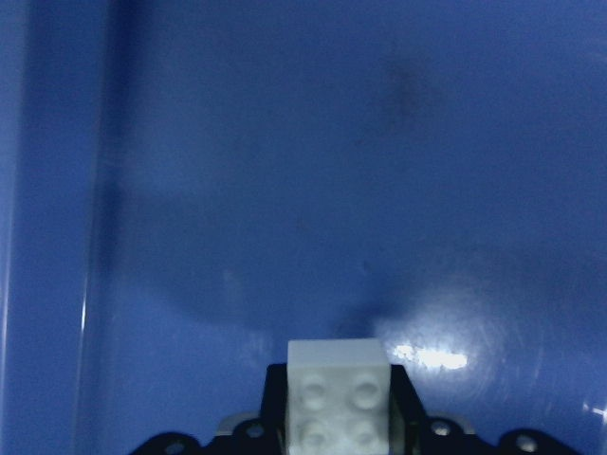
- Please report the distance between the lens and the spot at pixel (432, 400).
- around 177mm
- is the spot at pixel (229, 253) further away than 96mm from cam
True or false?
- true
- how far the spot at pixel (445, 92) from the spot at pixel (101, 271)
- around 147mm
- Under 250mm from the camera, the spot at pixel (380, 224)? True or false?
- true
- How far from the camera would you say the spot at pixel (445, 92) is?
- around 161mm
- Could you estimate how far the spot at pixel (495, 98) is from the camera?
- around 161mm
